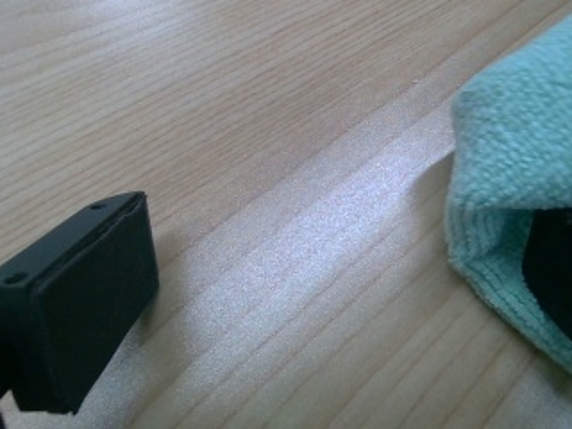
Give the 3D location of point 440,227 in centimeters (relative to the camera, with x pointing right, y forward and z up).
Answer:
(4.1, 10.1, -0.4)

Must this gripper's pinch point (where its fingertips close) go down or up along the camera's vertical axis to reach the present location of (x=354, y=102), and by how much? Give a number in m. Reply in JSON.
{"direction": "up", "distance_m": 0.036}

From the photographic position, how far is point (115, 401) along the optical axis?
8.9cm

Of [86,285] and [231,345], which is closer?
[86,285]

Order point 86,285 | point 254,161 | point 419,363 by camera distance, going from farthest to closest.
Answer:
point 254,161 > point 419,363 > point 86,285

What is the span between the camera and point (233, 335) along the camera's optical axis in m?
0.09

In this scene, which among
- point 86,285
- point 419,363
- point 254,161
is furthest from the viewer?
point 254,161

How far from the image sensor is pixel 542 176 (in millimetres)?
70

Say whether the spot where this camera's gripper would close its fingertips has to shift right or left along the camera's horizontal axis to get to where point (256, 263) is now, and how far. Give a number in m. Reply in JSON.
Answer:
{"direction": "left", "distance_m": 0.026}

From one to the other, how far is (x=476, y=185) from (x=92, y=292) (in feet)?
0.25

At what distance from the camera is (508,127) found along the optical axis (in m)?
0.07

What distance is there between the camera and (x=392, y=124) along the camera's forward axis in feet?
0.38

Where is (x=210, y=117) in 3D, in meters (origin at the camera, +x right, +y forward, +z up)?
(-0.023, 0.118, 0.029)

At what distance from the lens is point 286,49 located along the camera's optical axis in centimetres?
12.8

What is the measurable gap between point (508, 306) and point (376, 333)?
3.1cm

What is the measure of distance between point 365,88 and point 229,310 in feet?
0.26

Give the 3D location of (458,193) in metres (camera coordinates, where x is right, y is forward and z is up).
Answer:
(0.037, 0.080, 0.004)

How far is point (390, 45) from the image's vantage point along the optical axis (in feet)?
0.42

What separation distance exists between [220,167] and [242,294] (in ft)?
0.12

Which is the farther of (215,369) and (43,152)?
(43,152)

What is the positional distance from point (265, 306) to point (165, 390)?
0.03 meters

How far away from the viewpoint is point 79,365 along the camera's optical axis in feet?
0.22

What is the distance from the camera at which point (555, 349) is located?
0.273ft

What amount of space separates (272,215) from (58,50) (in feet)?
0.30

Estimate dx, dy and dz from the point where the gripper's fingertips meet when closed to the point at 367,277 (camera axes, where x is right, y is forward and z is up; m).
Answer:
(0.002, -0.014, -0.014)

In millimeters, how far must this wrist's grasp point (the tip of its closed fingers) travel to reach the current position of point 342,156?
19
